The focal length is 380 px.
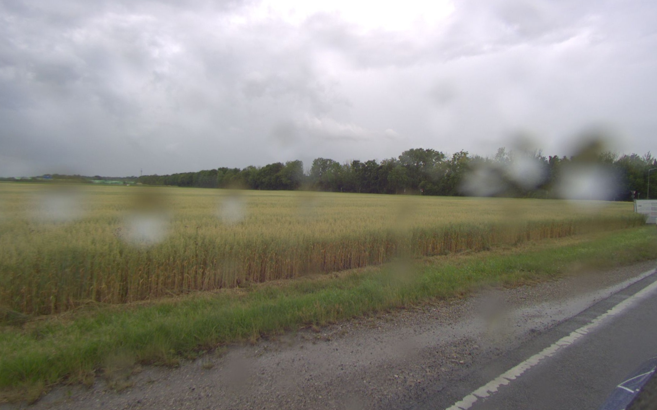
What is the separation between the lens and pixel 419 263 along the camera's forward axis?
934 cm

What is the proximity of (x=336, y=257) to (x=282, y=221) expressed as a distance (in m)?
2.40

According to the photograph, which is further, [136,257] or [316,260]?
[316,260]

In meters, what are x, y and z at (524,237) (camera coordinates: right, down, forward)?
(7.84, 1.27, 15.29)

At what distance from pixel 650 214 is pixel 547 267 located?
2872 cm

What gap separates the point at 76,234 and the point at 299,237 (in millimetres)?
4319

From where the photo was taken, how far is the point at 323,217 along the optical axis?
39.3 ft

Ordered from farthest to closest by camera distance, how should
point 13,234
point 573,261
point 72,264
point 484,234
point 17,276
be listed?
point 484,234
point 573,261
point 13,234
point 72,264
point 17,276

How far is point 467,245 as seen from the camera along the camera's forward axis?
41.0 ft

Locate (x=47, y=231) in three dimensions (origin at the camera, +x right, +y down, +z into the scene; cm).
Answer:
(-513, 47, 689)

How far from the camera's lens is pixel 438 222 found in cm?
1221

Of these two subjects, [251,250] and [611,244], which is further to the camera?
[611,244]

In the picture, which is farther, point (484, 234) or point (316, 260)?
point (484, 234)

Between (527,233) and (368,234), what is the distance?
925 cm

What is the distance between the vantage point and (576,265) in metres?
8.20

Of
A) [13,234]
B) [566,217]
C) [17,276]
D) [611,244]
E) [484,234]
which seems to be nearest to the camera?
[17,276]

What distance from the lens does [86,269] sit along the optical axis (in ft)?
18.9

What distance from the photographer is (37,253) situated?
19.4 feet

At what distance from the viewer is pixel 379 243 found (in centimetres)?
1000

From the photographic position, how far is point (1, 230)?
7.35 m

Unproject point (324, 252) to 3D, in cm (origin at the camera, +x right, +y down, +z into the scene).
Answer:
(-11, 110, 911)

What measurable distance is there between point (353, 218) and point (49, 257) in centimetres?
843

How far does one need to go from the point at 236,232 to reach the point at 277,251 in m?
1.02
